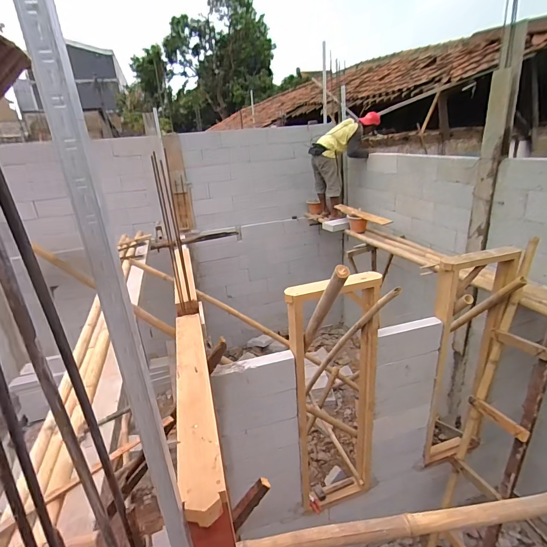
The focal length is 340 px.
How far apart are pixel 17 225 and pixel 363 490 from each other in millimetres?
2523

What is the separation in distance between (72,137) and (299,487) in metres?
2.140

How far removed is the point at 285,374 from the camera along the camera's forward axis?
1.752m

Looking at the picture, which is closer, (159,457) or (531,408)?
(159,457)

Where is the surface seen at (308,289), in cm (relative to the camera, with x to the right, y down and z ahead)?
(16.1, 7.3, 158.4)

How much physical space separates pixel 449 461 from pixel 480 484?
0.721ft

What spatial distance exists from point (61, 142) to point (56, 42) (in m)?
0.109

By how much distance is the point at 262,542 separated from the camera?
96.1 cm

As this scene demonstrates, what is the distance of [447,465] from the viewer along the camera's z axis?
216.8 cm

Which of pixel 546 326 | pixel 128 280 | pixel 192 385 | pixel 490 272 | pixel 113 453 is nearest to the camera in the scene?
pixel 192 385

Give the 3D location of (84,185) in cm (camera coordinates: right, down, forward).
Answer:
(-25.1, -11.7, 45.6)

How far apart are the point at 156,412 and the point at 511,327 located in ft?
6.545

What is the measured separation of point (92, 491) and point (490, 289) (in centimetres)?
231.0

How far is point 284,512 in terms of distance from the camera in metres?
2.070

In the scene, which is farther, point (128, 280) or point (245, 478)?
point (128, 280)

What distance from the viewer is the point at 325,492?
2.120 m

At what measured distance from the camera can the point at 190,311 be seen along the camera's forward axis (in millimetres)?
1543

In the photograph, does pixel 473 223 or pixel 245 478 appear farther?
pixel 473 223

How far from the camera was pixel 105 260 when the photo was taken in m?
0.490

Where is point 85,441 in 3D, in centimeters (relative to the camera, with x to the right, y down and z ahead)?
(-68.6, 61.5, 125.1)

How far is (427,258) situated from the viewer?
2691 mm

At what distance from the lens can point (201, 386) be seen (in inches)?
41.55

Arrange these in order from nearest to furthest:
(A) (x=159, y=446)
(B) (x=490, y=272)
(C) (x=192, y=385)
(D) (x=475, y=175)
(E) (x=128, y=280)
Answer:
1. (A) (x=159, y=446)
2. (C) (x=192, y=385)
3. (B) (x=490, y=272)
4. (D) (x=475, y=175)
5. (E) (x=128, y=280)
